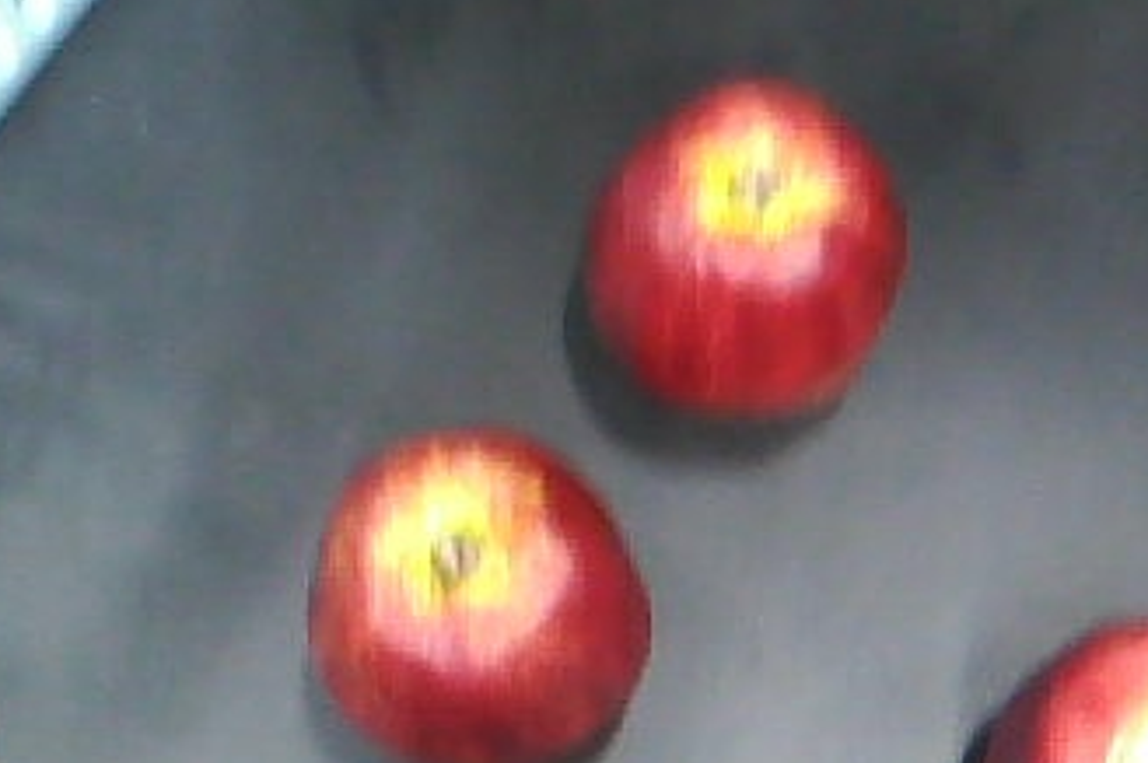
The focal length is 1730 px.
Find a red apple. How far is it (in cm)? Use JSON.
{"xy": [477, 600], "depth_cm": 33.9}
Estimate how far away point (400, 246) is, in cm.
44.5
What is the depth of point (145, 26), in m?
0.466
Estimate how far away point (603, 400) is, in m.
0.432
